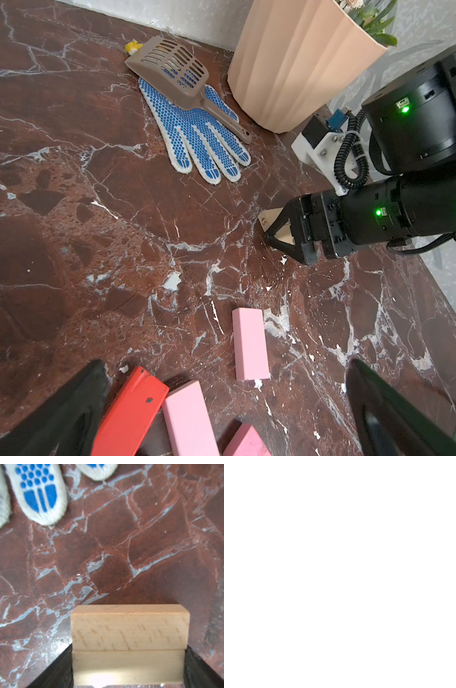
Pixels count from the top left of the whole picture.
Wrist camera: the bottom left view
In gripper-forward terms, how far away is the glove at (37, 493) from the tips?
The glove at (37, 493): 2.7 centimetres.
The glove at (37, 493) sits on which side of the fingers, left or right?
That's left.
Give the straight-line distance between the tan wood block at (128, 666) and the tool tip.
Around 1.4 centimetres, I'd say.
